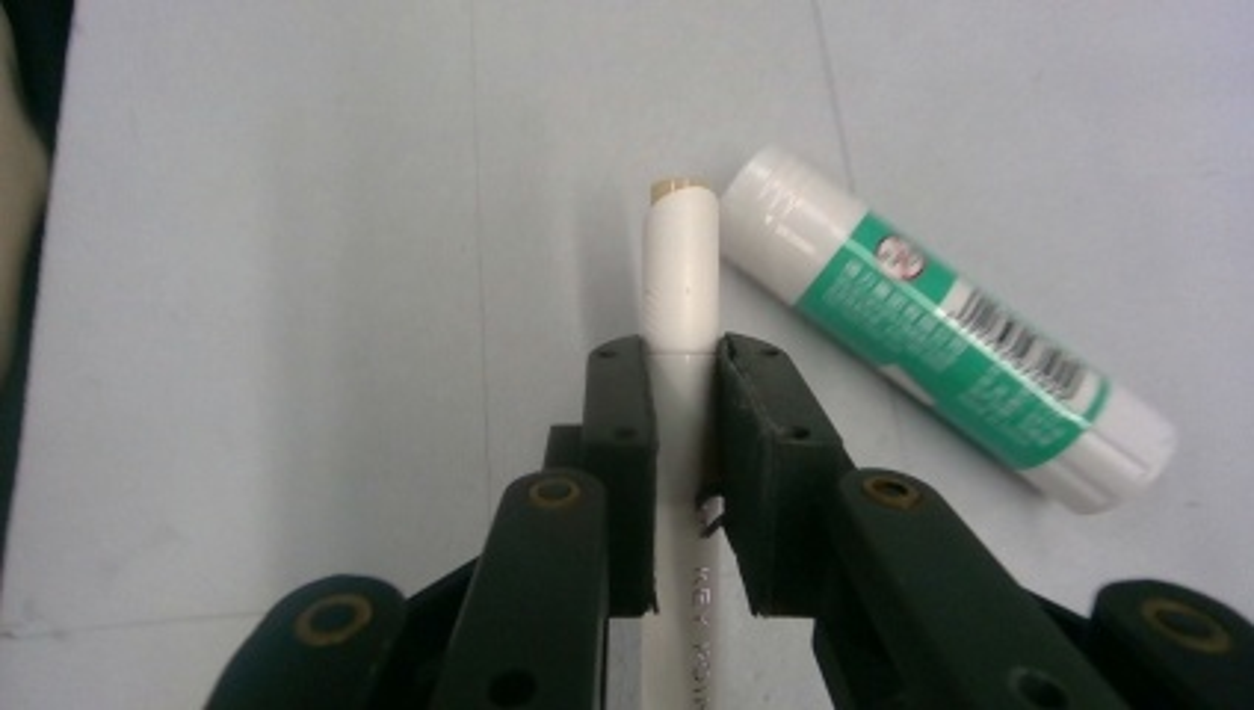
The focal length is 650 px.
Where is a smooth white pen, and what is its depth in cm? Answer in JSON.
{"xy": [681, 282], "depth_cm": 9.6}
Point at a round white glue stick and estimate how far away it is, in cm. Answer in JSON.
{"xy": [950, 329], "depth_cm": 12.5}
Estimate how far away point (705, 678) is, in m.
0.09
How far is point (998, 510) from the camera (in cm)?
14.0
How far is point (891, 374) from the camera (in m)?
0.14
